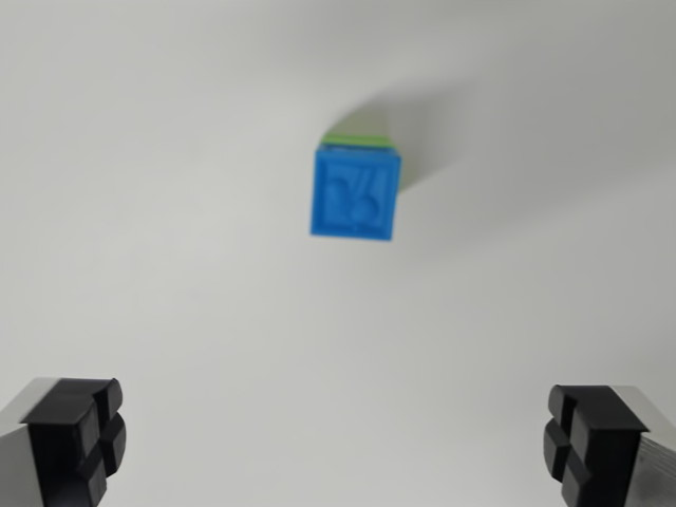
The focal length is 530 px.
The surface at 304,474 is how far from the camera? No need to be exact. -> about 52cm
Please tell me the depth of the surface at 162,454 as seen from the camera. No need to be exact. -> about 52cm
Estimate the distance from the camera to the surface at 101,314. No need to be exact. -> about 47cm
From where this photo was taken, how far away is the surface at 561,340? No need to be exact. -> about 48cm
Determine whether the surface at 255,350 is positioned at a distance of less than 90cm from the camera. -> yes
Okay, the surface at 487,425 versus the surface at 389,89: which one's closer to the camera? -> the surface at 389,89
